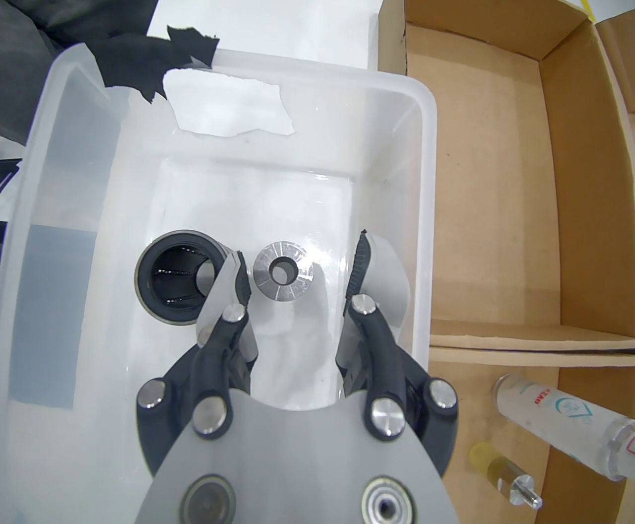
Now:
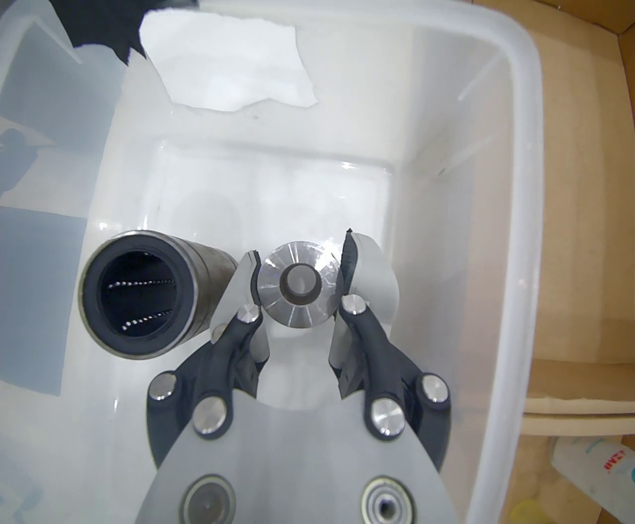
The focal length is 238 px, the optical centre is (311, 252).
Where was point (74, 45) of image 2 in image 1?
[106, 86]
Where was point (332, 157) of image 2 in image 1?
[307, 170]
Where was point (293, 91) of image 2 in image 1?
[277, 124]
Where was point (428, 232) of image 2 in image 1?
[379, 224]
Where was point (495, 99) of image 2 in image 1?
[412, 133]
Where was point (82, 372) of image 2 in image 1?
[96, 359]
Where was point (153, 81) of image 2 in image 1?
[167, 114]
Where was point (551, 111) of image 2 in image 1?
[478, 130]
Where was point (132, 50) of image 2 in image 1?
[156, 94]
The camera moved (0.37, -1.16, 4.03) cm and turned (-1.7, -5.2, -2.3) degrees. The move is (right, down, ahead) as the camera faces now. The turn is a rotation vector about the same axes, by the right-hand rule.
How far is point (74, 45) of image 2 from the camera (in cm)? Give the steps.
Match in image 1: (106, 86)
Lens distortion: too large to triangulate
Depth ≈ 9.1 cm
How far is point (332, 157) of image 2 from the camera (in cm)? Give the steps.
Match in image 1: (307, 170)
Lens distortion: small
With the camera's turn undone = (307, 170) rotated by (1.7, 5.2, 2.3) degrees = (332, 162)
Disparity in y = 162 - 157 = 5 px, too small to triangulate
Depth ≈ 16.3 cm
